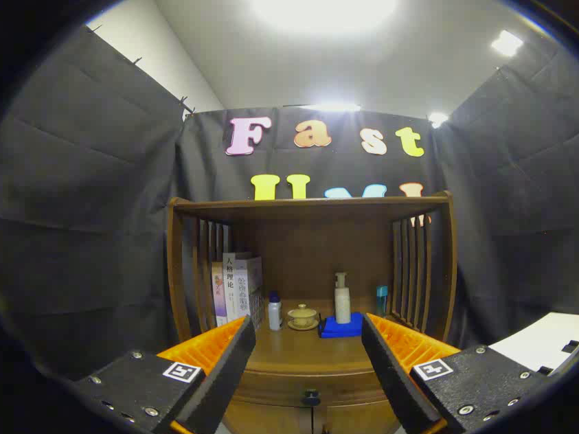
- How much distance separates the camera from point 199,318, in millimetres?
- Close to 459 millimetres.
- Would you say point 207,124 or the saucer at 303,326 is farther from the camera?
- Point 207,124.
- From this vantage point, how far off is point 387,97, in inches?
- 87.9 inches from the camera.
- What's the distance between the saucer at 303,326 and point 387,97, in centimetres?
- Close to 289.7 centimetres.
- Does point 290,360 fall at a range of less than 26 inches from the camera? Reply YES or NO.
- YES
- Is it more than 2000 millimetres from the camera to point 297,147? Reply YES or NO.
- NO
